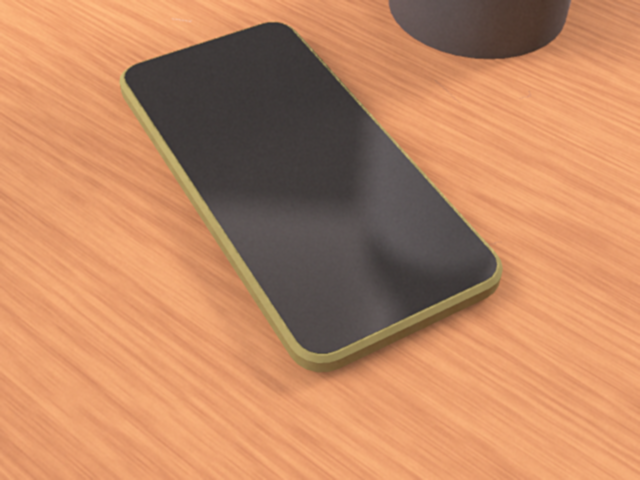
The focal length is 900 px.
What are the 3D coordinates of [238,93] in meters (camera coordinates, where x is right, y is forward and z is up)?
(-0.030, 0.331, 0.054)

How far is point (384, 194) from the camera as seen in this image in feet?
0.981

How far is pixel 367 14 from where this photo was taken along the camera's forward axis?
0.379 metres

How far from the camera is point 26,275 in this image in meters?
0.284

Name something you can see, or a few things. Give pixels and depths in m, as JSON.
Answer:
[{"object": "phone", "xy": [308, 195], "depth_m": 0.298}]

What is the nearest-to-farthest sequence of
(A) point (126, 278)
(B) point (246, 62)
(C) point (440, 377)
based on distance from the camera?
1. (C) point (440, 377)
2. (A) point (126, 278)
3. (B) point (246, 62)

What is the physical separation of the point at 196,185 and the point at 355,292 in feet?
0.224

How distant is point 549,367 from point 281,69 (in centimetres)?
15.2

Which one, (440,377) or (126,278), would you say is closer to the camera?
(440,377)

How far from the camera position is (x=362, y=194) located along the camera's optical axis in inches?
11.76

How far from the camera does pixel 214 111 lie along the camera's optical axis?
1.065 ft

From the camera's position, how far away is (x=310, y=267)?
0.912ft

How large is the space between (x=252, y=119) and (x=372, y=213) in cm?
6.1

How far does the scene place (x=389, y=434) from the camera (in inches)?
9.84

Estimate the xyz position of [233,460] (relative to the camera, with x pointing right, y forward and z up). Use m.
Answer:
(-0.023, 0.244, -0.060)

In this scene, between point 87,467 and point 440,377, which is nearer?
point 87,467

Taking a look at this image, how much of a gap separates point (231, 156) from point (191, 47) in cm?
6.3

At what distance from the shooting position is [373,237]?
286 millimetres
